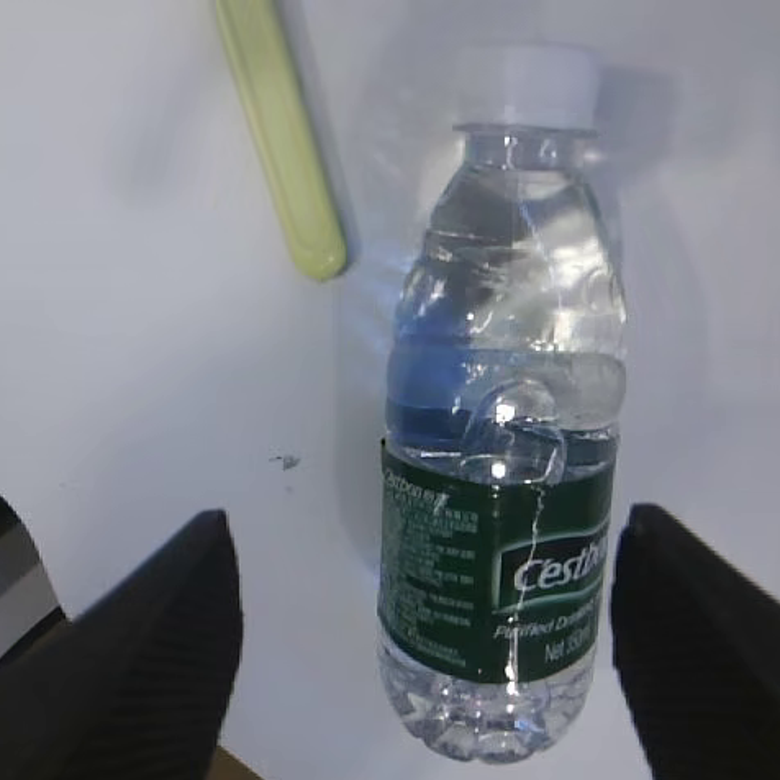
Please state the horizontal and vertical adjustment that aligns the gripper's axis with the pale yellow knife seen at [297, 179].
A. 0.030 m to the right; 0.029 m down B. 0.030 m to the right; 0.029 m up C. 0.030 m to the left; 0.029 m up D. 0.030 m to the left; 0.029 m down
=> C. 0.030 m to the left; 0.029 m up
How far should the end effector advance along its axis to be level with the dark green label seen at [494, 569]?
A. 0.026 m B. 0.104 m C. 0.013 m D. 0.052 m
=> D. 0.052 m
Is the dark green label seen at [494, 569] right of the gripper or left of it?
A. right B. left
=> A. right
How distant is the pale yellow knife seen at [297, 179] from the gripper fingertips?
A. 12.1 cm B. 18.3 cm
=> A. 12.1 cm
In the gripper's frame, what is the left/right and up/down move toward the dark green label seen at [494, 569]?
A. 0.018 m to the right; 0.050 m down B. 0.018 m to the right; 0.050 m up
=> A. 0.018 m to the right; 0.050 m down
